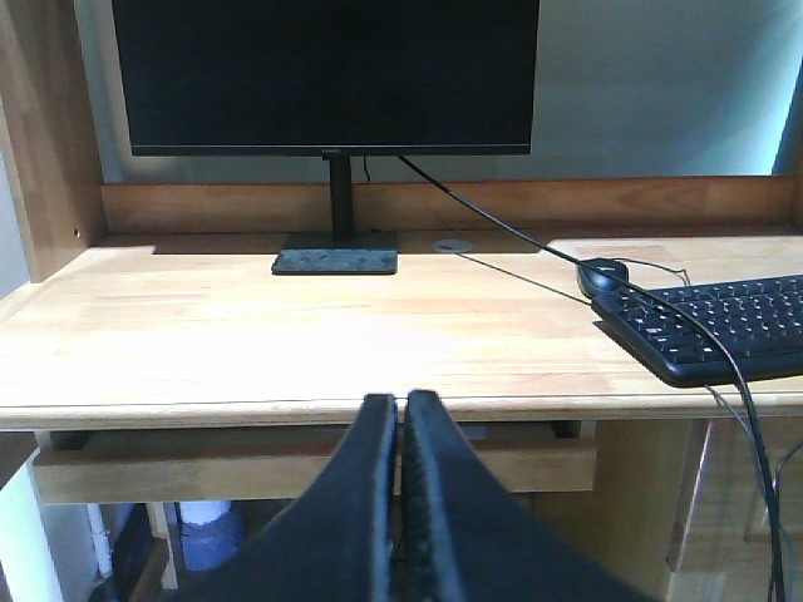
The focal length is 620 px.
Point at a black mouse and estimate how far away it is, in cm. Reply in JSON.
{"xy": [606, 274], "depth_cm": 73.6}
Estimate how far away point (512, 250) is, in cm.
91.6
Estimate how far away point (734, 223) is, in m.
1.026
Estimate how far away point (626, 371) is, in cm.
58.8
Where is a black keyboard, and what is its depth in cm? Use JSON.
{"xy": [728, 326], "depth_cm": 61.4}
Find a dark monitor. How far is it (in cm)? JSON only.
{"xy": [326, 75], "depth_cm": 79.0}
